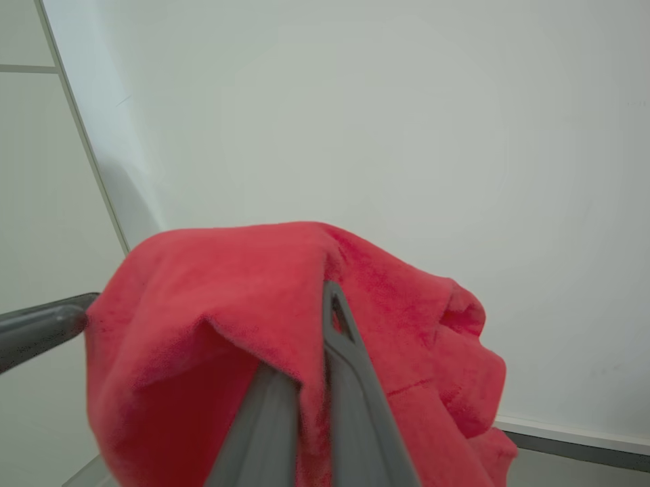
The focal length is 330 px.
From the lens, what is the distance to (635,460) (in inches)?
17.70

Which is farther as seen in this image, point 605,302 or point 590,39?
point 605,302

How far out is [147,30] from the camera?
581 millimetres

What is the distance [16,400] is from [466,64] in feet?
2.464

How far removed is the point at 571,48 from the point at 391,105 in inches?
8.04

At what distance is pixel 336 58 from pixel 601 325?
51.7 centimetres

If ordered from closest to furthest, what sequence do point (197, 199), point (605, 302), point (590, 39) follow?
point (590, 39), point (605, 302), point (197, 199)

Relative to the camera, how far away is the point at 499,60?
1.297 ft

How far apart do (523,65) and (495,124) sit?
6.6cm

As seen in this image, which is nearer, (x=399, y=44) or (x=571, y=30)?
(x=571, y=30)

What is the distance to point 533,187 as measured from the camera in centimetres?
42.1

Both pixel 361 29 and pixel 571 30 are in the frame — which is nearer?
pixel 571 30

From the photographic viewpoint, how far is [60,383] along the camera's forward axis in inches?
18.58

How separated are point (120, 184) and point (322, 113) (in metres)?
0.518

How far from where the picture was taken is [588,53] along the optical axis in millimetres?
358

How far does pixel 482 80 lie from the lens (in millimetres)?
409

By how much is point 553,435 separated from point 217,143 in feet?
2.490

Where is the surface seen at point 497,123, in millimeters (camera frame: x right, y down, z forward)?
(211, -148, 416)

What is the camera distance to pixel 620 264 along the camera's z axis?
0.405 metres

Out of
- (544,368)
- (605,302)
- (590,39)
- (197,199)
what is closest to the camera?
(590,39)

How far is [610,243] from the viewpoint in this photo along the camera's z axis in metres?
0.403

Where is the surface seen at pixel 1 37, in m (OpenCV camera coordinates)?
(-0.418, -0.267, 0.411)

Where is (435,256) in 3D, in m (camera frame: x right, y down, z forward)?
(0.167, 0.020, 0.503)
